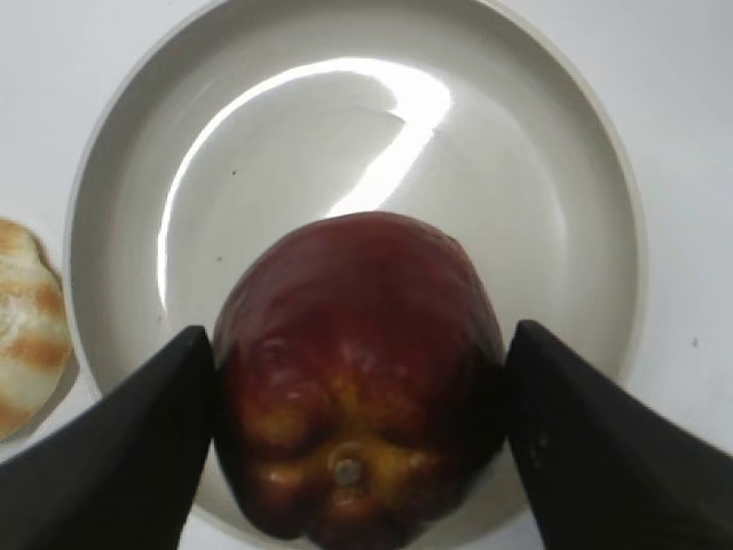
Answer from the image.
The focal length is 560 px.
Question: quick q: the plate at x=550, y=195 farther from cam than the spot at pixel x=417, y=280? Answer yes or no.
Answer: yes

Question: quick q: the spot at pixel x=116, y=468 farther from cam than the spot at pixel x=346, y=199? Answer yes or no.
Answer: no

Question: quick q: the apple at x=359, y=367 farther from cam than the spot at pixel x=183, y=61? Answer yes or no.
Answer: no

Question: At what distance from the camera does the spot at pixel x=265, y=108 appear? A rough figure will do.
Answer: 0.23 m

